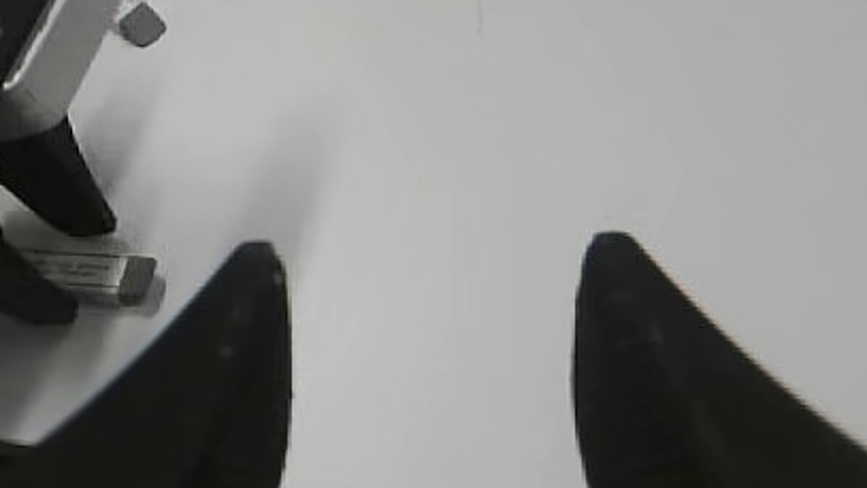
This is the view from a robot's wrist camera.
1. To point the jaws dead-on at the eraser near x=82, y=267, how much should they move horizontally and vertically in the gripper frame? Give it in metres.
left by 0.116 metres / down by 0.123 metres
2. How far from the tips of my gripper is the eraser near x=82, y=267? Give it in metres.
0.264 metres
